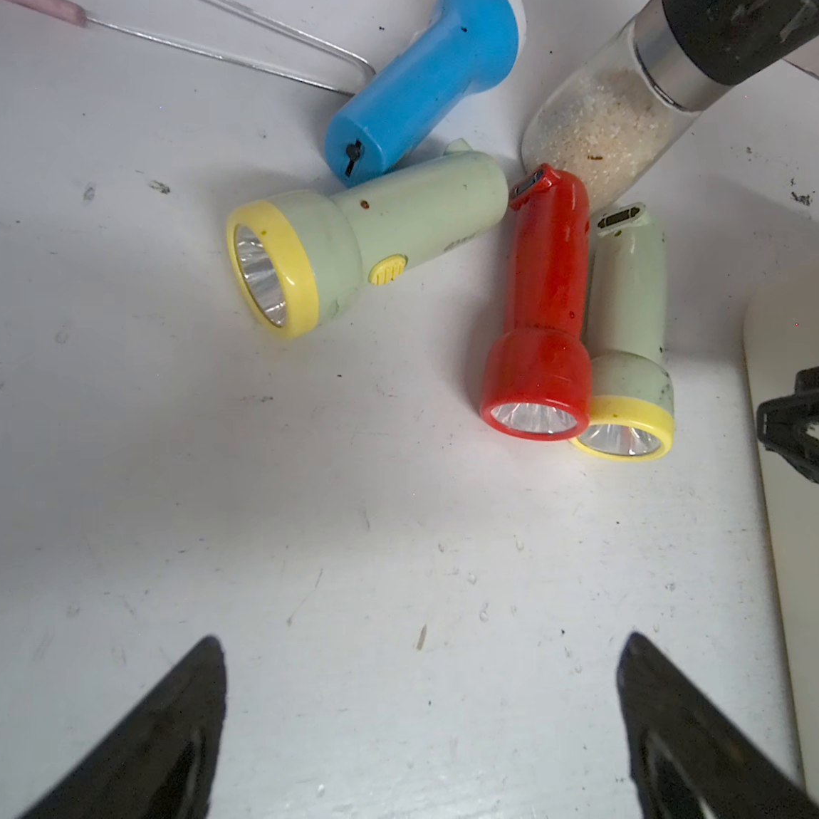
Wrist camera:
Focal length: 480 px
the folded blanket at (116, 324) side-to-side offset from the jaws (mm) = Not in this picture
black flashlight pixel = No black flashlight in this image
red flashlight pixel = (540, 313)
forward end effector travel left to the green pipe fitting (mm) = No green pipe fitting in this image
